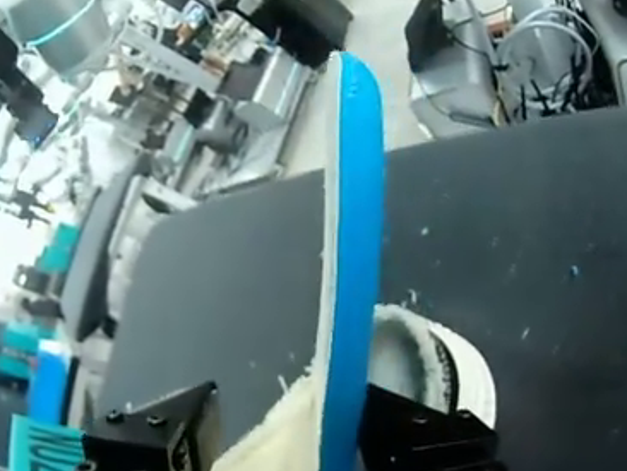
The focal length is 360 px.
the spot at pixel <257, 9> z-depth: 175 centimetres
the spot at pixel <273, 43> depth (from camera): 196 centimetres
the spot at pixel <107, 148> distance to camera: 323 centimetres
